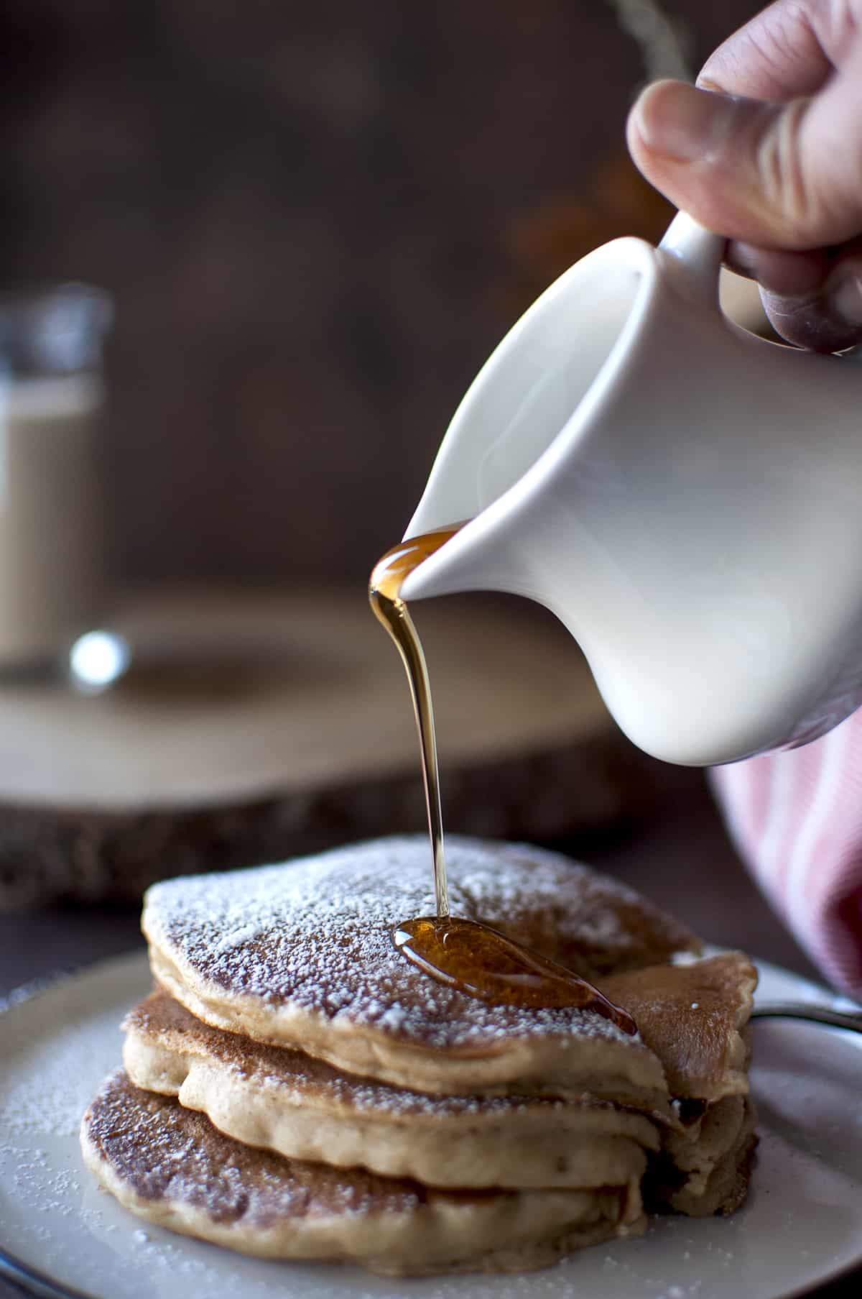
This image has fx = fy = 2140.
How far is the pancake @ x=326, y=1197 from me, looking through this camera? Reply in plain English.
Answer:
I'd estimate 14.6 inches.
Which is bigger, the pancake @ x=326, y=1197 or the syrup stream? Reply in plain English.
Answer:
I think the pancake.
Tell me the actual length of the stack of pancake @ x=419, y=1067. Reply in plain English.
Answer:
About 4.4 inches.
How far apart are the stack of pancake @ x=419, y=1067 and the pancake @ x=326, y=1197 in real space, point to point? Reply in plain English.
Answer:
Approximately 1.1 inches.
